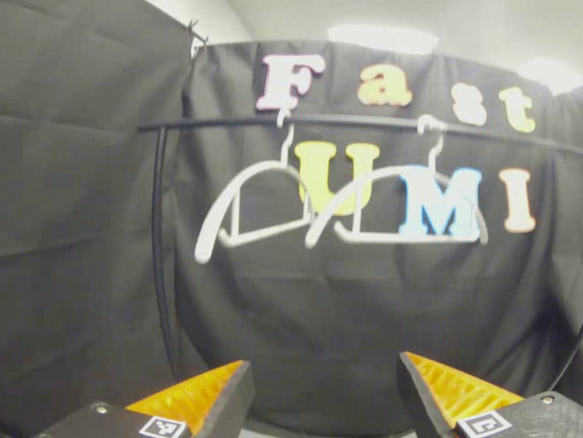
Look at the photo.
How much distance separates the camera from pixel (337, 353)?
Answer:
It's about 42.4 inches away.
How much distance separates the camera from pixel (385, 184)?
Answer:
It's about 43.9 inches away.
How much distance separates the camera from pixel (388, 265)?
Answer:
It's about 41.4 inches away.
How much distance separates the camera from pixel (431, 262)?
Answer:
It's about 40.3 inches away.
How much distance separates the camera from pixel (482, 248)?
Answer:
It's about 39.1 inches away.
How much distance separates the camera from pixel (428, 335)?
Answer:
It's about 39.5 inches away.
